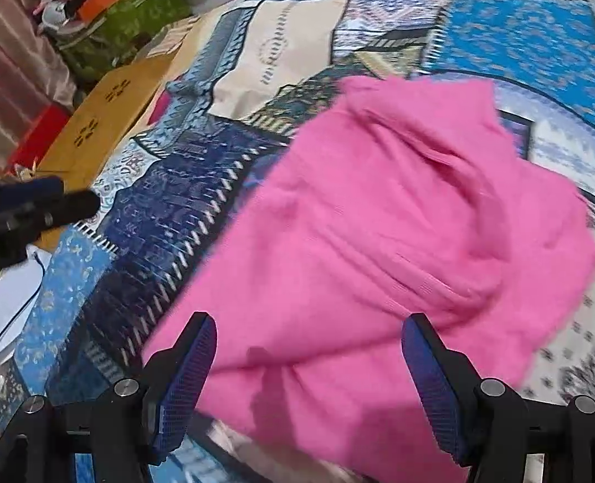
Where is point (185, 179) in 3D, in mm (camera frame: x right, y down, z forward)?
(-114, -63, 331)

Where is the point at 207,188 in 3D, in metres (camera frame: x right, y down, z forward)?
(-0.077, -0.045, 0.283)

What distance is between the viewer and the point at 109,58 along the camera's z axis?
124.6cm

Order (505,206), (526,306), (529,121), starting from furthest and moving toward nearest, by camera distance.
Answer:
1. (529,121)
2. (505,206)
3. (526,306)

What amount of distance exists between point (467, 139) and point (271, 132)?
19.4 centimetres

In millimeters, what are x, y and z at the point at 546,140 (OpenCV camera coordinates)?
(198, -80, 210)

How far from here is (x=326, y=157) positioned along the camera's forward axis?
0.772 feet

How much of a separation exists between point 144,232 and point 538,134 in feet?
1.158

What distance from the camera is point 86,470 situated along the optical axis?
0.151 meters

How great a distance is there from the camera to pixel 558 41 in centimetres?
27.8

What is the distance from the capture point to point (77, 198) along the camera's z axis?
0.166 meters

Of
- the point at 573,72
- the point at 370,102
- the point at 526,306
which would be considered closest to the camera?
the point at 526,306

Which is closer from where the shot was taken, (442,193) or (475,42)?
(442,193)

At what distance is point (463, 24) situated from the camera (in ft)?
1.069

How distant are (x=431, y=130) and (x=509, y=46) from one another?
246 mm

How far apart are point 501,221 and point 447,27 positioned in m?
0.294

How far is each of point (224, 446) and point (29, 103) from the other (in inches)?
70.65

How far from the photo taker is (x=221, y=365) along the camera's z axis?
0.183 meters

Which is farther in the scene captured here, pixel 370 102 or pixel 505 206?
pixel 370 102

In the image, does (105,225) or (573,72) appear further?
(105,225)

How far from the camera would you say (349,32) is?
412 millimetres

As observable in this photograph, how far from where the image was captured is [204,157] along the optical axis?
0.352 meters

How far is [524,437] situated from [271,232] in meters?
0.186
